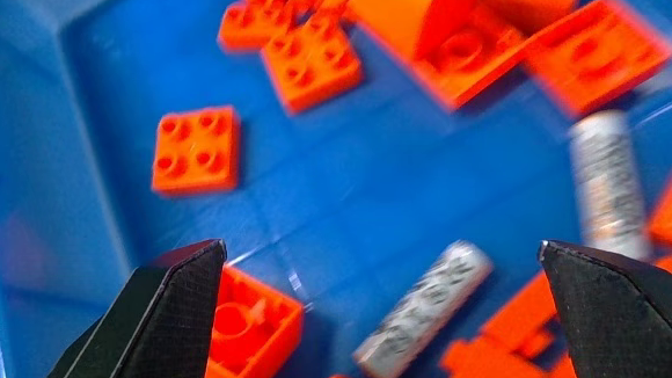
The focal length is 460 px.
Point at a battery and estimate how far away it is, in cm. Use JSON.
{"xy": [460, 270], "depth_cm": 13.6}
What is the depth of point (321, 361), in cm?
14.3
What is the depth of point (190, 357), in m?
0.080
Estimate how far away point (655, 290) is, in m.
0.071
